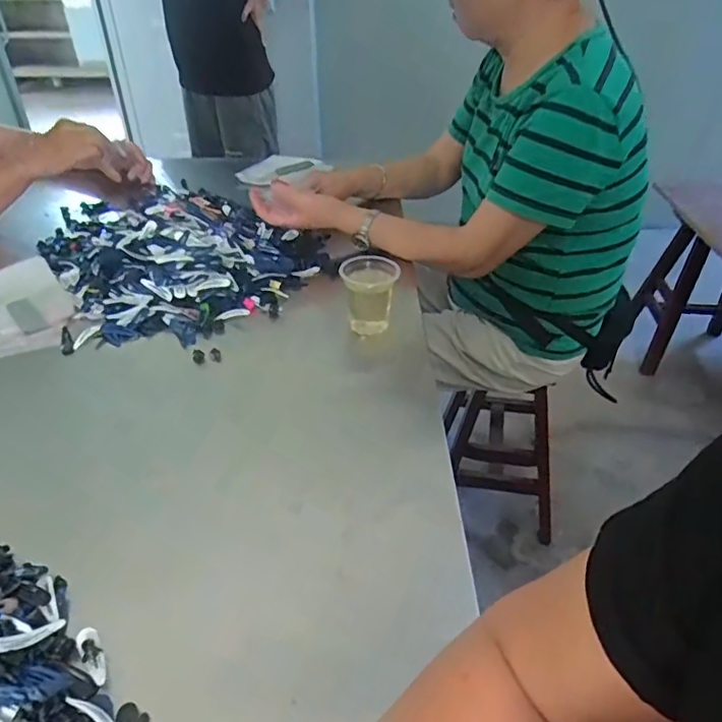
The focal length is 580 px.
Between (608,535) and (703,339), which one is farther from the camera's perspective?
(703,339)

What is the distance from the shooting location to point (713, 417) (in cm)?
177.1

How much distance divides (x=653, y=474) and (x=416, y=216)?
1109 mm

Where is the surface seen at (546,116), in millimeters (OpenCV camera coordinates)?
(236, -310, 731)

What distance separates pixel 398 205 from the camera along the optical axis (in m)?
1.087

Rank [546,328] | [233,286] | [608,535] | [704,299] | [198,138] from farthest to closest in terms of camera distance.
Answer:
[704,299] > [198,138] > [546,328] > [233,286] > [608,535]

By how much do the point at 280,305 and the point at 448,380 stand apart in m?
0.432

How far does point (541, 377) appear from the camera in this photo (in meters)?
1.064

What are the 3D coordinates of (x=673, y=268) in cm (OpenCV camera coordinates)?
(129.2, -38.0, 238.0)

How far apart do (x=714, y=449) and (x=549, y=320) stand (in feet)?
2.573

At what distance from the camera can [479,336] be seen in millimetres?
1027

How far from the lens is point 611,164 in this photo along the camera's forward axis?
0.778 m

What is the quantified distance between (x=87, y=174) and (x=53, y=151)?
0.158 metres

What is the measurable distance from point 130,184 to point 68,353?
0.490m

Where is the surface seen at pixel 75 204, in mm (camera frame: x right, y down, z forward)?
(-507, -278, 1024)

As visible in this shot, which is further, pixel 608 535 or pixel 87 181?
pixel 87 181

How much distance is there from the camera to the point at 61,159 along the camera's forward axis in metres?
0.901

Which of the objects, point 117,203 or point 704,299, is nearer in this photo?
point 117,203

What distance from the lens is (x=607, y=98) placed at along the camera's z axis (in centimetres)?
70.9

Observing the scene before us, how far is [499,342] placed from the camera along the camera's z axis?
3.336 feet

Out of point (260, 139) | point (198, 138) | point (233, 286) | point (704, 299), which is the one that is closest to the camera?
point (233, 286)

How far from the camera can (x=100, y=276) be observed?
78.1 centimetres

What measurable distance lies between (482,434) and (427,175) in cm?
92.0
